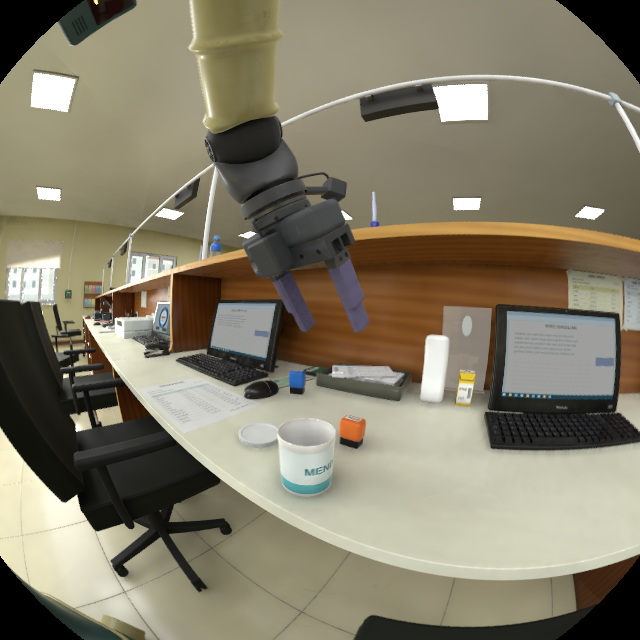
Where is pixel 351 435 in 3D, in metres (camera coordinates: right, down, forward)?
(0.051, 0.186, 0.353)

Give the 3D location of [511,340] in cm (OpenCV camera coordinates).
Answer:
(43.6, 4.7, 42.3)

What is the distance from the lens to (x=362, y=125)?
85.83 inches

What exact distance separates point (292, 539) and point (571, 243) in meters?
1.324

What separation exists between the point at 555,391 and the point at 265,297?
1.069 metres

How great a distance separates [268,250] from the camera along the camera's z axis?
0.198m

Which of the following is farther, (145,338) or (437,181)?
(437,181)

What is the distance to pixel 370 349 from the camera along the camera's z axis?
30.86 inches

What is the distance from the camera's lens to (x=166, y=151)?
232.6cm

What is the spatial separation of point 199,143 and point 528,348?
3780 millimetres

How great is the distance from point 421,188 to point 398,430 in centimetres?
445.1

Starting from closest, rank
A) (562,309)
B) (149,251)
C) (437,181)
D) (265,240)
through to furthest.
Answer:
(265,240) < (562,309) < (437,181) < (149,251)

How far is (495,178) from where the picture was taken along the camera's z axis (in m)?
2.671

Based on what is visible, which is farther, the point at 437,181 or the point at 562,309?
the point at 437,181

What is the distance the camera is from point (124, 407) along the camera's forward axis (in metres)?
0.750

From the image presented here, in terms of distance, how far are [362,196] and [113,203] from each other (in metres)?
5.389

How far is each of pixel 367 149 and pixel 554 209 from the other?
13.567 ft

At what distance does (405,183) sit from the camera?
11.586ft

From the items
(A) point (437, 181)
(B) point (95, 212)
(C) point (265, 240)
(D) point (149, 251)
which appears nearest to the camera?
(C) point (265, 240)

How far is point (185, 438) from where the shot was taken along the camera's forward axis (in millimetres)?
335

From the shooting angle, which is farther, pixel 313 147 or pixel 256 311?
pixel 313 147

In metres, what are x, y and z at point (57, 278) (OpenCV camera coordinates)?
(-6.514, -1.030, 3.284)

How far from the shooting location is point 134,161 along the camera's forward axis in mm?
2303
